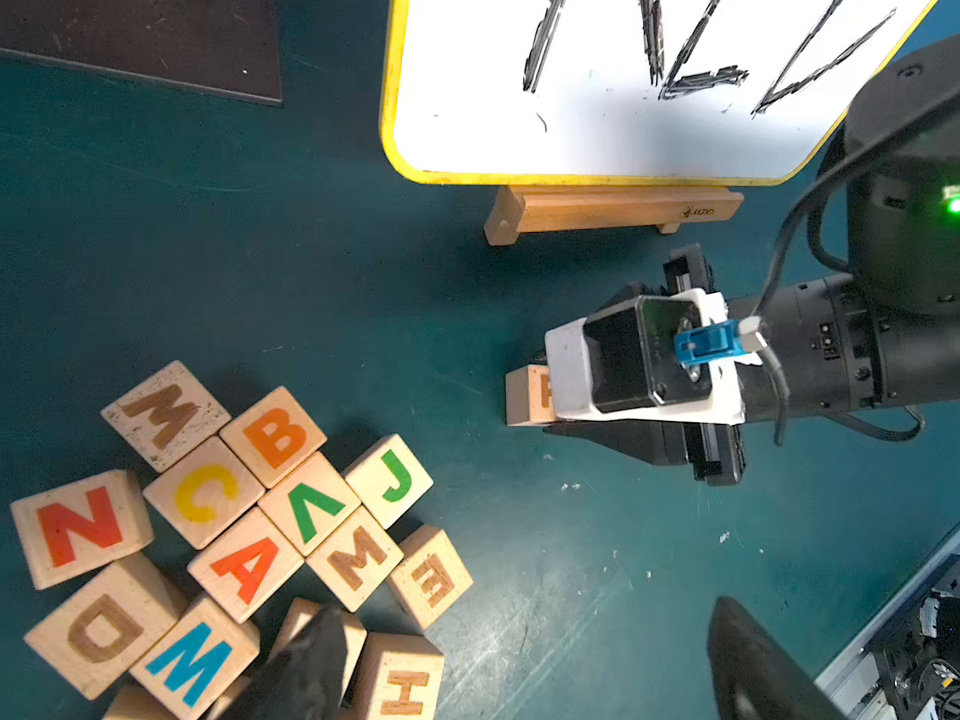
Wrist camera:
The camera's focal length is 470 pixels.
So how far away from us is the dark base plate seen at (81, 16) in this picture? 8.3 inches
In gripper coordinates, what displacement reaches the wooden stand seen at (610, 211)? 2.0 inches right, 1.1 inches up, 8.7 inches forward
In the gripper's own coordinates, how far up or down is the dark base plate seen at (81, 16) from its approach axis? 4.6 inches up
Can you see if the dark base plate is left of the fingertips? yes
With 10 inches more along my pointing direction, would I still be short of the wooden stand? no
